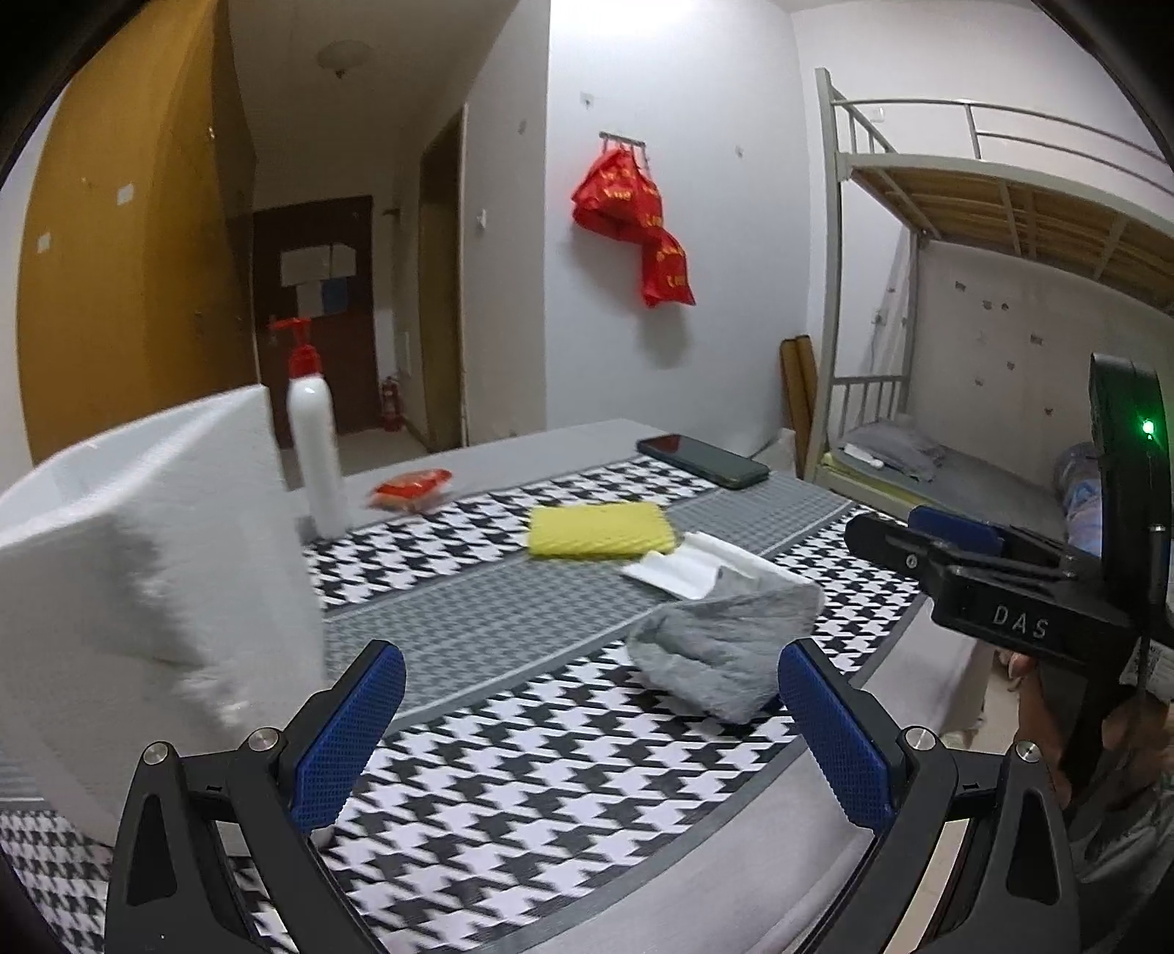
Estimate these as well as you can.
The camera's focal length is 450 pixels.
Operator: Which lies at a shorter distance from the camera: the phone or the yellow sponge?
Robot: The yellow sponge
Operator: Which is further off, the red packet or the counter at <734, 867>?
Robot: The red packet
Operator: What is the distance between the camera and the black-and-white checked cloth at <558, 770>?
Robot: 7.1 inches
Operator: How much length does the yellow sponge have?
Robot: 4.6 inches
Operator: closer to camera: the white pump bottle or the grey cloth at <724, 649>?
Robot: The grey cloth
